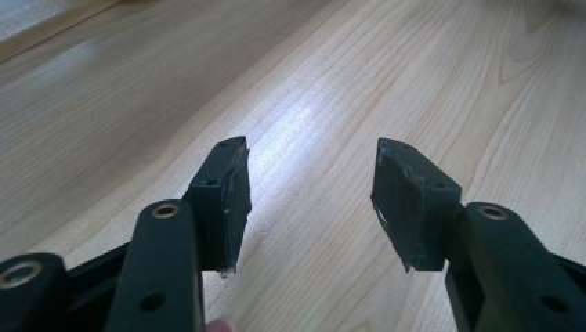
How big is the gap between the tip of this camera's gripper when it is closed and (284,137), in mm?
56

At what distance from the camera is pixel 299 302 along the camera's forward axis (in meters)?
0.12

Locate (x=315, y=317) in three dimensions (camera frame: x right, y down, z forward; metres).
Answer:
(0.009, 0.062, 0.123)

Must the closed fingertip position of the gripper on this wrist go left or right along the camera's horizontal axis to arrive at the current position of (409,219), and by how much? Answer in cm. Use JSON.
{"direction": "right", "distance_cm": 2.8}

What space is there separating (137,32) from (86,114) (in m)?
0.06

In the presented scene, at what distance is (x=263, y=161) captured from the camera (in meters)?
0.15

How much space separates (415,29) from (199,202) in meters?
0.21

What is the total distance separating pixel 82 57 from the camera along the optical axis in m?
0.17

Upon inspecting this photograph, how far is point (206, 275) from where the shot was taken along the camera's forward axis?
4.93 inches

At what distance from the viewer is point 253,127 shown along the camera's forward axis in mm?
162

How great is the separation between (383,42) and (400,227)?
157mm

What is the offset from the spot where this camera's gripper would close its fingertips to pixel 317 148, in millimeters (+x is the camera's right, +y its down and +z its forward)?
(8, -5, 53)

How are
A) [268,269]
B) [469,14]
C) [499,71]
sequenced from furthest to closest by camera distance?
[469,14] → [499,71] → [268,269]

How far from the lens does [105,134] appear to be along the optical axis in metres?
0.15

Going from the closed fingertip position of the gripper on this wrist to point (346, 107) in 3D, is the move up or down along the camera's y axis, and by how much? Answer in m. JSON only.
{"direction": "up", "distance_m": 0.030}

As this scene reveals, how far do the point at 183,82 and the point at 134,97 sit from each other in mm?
27

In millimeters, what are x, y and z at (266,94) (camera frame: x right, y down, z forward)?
(-16, -41, 173)

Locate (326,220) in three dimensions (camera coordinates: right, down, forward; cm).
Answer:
(1.6, 2.6, 14.3)

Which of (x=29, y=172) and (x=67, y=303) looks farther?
(x=29, y=172)

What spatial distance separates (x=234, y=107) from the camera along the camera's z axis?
0.548ft

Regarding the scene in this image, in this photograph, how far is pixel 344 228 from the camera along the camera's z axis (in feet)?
0.47

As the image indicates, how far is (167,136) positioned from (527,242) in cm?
14.9

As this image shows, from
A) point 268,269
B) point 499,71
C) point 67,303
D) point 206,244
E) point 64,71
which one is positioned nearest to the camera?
point 67,303

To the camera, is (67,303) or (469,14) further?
(469,14)

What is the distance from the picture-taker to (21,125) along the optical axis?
147 mm

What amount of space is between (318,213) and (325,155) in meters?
0.03

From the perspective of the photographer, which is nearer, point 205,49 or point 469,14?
point 205,49
